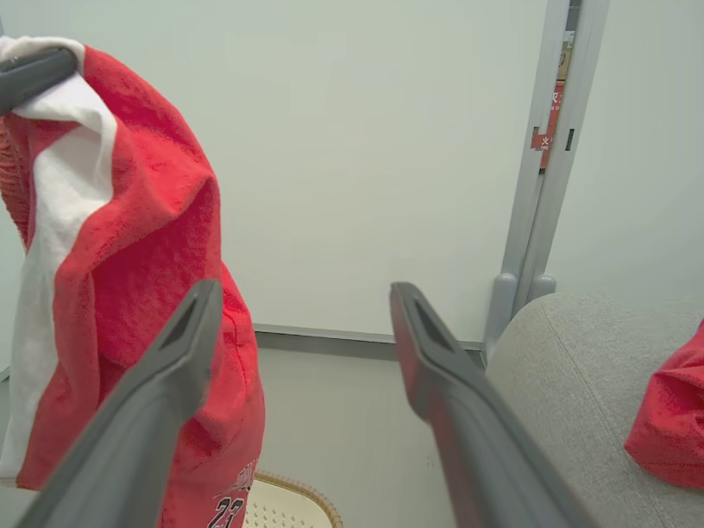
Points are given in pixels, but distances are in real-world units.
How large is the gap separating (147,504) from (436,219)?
77.5 cm

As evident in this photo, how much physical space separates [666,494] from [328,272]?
24.81 inches

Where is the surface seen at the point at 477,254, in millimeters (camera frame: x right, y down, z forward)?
(231, -16, 830)

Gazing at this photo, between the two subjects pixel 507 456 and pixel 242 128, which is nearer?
pixel 507 456

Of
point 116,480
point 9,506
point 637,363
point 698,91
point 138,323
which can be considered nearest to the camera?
point 116,480

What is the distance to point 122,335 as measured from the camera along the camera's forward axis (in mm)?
160

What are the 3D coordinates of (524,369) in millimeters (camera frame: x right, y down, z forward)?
(189, 117, 497)

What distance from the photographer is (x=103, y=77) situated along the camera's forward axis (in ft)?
0.53

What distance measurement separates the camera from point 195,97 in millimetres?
738

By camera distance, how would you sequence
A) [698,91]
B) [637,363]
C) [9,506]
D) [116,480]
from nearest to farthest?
[116,480] < [637,363] < [9,506] < [698,91]

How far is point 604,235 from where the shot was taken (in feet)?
2.62

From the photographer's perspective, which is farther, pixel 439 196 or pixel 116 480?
pixel 439 196

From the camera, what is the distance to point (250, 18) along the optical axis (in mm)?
680

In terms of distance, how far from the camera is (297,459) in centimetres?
69.9

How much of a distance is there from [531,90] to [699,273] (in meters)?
0.45

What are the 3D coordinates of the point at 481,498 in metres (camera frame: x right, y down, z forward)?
(0.019, 0.034, 0.065)

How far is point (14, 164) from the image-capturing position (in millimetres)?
159

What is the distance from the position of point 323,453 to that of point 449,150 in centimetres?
56.1

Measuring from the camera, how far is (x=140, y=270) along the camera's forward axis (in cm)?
16.6

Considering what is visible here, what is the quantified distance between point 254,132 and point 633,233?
690 mm

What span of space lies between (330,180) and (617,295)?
1.546 ft

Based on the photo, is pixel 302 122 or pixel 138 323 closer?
pixel 138 323

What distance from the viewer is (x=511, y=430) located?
0.07 metres
